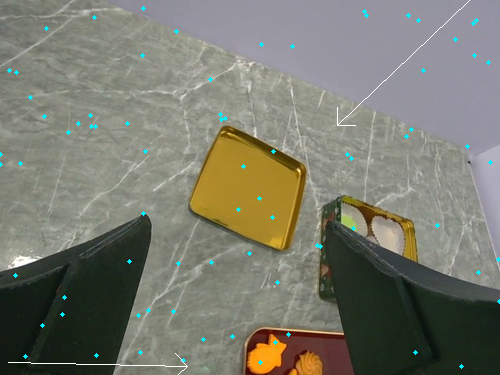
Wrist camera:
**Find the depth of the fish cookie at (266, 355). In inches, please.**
15.8 in

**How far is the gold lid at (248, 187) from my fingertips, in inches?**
14.2 in

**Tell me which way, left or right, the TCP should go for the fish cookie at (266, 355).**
Right

